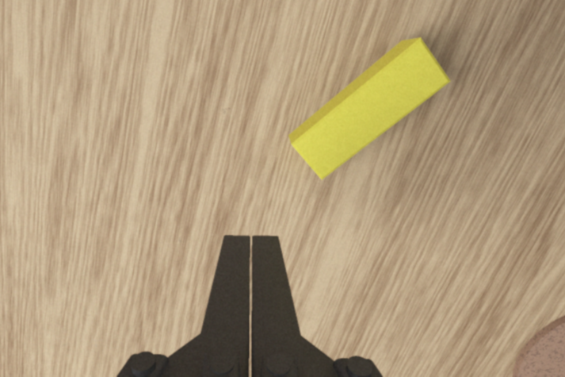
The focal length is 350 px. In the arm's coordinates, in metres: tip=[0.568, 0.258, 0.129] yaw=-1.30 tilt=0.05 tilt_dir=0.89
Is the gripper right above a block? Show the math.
Block: pixel (368, 106)
Going straight down, the gripper lands at: (255, 192)
Error right in the image ≈ 0.048 m
Error up in the image ≈ 0.049 m
Image right, in the arm's axes = (cos(yaw), sin(yaw)) = (cos(-1.30), sin(-1.30)) = (0.267, -0.964)
Image up, in the arm's axes = (-sin(yaw), cos(yaw)) = (0.964, 0.267)
Move = error right × image right + error up × image up = 0.048 × (0.267, -0.964) + 0.049 × (0.964, 0.267) = (0.060, -0.033) m
Goal = tip + move = (0.568, 0.258) + (0.060, -0.033) = (0.628, 0.225) m
Distance to move = √(0.060² + (-0.033)²) = 0.068 m
Lined up (within 0.02 m)? 0.068 ≥ 0.02, so no
